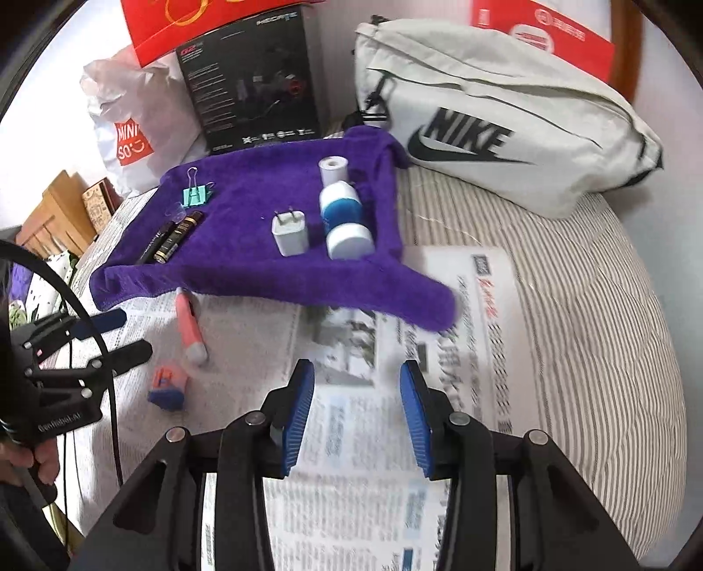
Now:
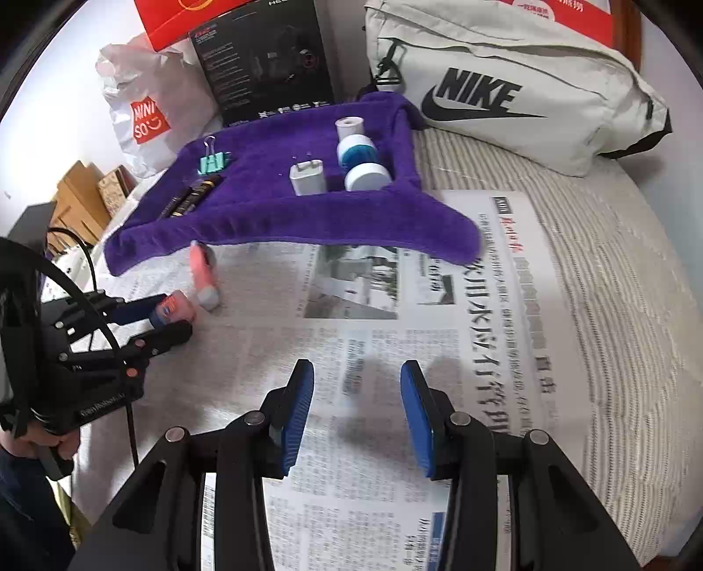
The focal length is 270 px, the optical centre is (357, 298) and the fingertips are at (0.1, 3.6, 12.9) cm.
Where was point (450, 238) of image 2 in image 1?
[426, 308]
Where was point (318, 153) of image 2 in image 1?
[301, 194]
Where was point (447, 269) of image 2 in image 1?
[422, 336]
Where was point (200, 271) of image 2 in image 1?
[187, 324]
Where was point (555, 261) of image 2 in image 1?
[528, 323]
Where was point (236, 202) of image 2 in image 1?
[219, 250]
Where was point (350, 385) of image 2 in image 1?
[332, 447]
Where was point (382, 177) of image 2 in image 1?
[363, 241]
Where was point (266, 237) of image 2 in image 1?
[249, 293]
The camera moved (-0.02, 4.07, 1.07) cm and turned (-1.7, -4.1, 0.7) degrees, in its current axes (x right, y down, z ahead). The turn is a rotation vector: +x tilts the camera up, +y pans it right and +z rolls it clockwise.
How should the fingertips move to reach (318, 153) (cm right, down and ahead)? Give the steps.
Match in image 1: (301, 194)
Lens distortion: too large to triangulate
Estimated depth ~ 27.4 cm
Right of the camera ~ -4.5 cm
Down from the camera ~ -16.6 cm
From the fingertips = (right, down, depth) - fingertips = (-4.5, -16.6, 27.4) - (0.1, 3.6, 12.9) = (-4.6, -20.2, 14.5) cm
If I closed now, would that point be between the fingertips? no
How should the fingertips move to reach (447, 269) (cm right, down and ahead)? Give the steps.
Match in image 1: (422, 336)
Lens distortion: small
Corrected for the turn = (422, 336) rotated by (1.7, 4.1, -0.7) degrees = (443, 328)
Disparity in y = 328 - 269 = 59 px
Pixels from centre = 328 - 298 = 30 px
Depth = (focal length * move down - pixels from centre * move ahead) / disparity = (270 * 4.07 - 30 * 1.07) / 59 = (1098.9 - 32.1) / 59 = 1066.8 / 59 = 18.1 cm
Right of the camera ~ 6.3 cm
Down from the camera ~ -2.0 cm
From the fingertips = (right, down, depth) - fingertips = (6.3, -2.0, 18.1) - (0.1, 3.6, 12.9) = (6.2, -5.6, 5.2) cm
If I closed now, would that point be between the fingertips? no
